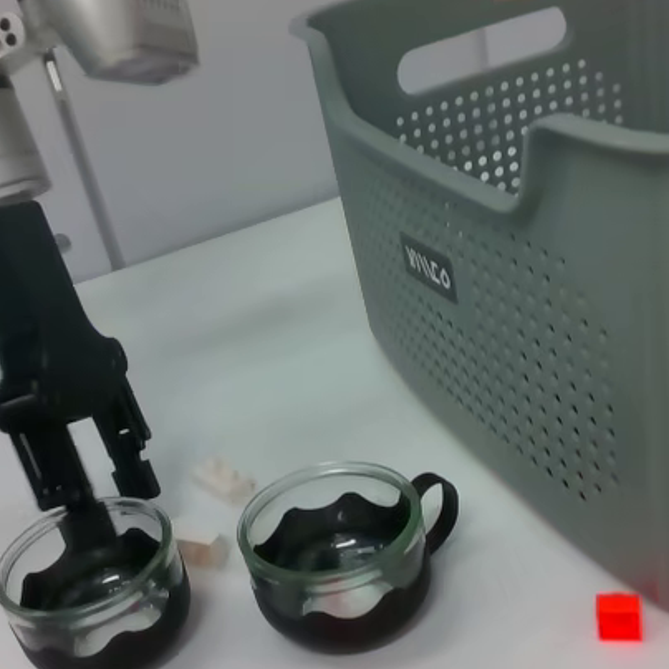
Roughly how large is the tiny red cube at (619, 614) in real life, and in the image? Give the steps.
True span ≈ 1.8 cm
Edges: (619, 595), (619, 640)
Span in the image = 640 - 595 = 45 px
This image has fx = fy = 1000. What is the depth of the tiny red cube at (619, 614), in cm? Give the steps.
Depth = focal length × true span / span in the image = 1000 × 1.8 / 45 = 40.0 cm
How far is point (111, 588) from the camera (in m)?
0.444
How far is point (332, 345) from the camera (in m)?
0.655
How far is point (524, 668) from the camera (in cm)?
38.9
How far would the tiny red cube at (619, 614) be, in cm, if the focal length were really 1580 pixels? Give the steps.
Depth = focal length × true span / span in the image = 1580 × 1.8 / 45 = 63.2 cm
